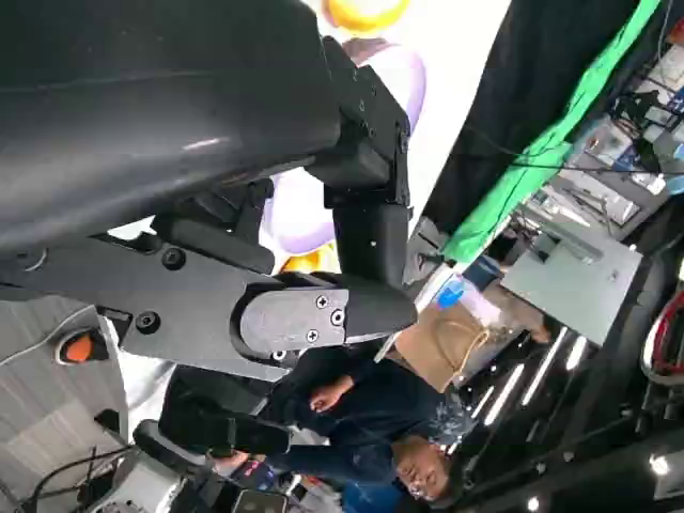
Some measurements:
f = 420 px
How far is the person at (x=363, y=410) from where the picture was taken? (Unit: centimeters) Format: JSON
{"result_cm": 159.4}
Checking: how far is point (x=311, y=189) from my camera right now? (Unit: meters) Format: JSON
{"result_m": 0.379}
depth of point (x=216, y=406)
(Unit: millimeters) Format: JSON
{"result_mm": 395}
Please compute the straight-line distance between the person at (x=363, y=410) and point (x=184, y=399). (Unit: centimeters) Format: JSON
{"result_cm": 130.3}
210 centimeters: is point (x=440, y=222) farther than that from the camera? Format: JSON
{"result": false}
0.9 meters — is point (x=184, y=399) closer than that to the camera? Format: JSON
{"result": true}
